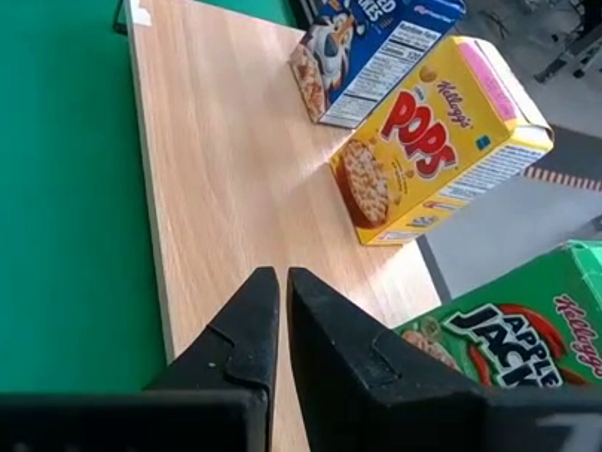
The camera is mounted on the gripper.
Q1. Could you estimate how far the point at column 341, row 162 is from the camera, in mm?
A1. 353 mm

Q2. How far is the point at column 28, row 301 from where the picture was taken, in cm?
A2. 24.2 cm

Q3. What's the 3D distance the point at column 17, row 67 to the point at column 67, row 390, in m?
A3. 0.225 m

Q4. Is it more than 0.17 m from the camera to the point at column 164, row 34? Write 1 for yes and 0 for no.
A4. 1

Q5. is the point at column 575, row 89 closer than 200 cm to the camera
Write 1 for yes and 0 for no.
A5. 0

